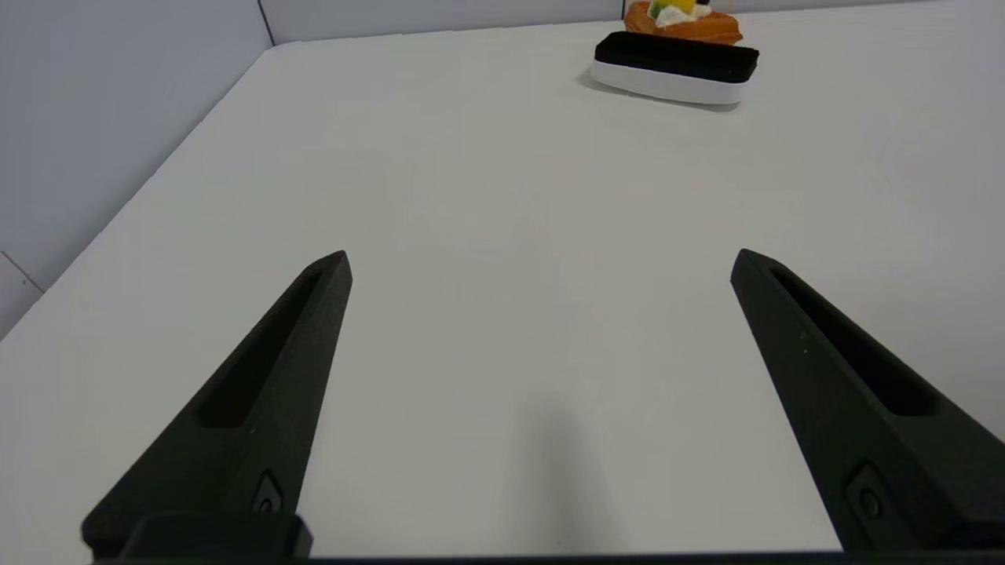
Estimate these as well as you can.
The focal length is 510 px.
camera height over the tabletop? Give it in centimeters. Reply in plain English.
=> It's 18.0 cm up.
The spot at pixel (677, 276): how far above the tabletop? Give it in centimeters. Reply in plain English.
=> It's 0.0 cm up.
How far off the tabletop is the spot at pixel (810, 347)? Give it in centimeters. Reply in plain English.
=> Its height is 10.7 cm.
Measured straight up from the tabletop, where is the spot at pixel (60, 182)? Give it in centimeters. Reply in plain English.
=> Its height is 3.3 cm.
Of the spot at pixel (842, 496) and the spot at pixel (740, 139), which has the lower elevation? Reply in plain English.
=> It's the spot at pixel (740, 139).
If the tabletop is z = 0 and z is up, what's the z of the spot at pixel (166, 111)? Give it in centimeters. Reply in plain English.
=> Its height is 2.3 cm.
